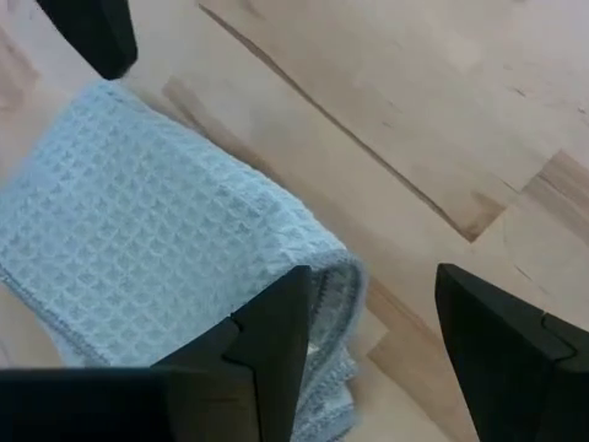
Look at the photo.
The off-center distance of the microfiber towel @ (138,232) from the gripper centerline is 9 centimetres to the left.
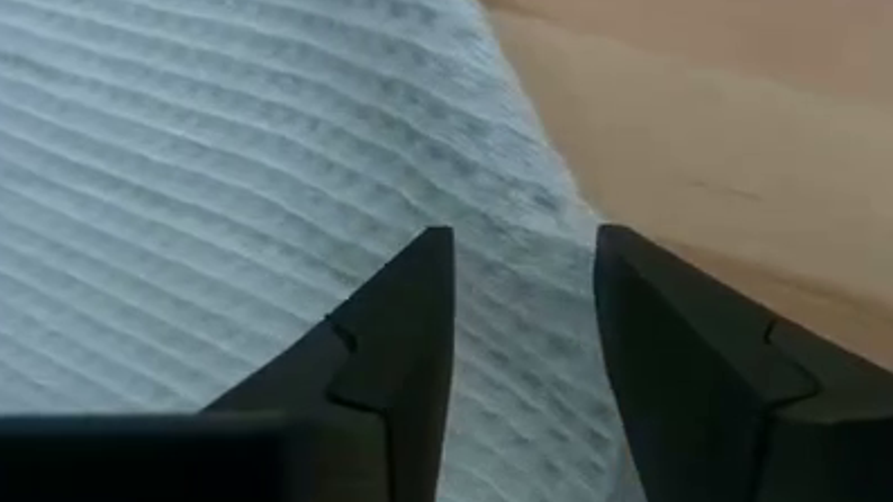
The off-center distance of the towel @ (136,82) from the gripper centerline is 9 centimetres to the left.
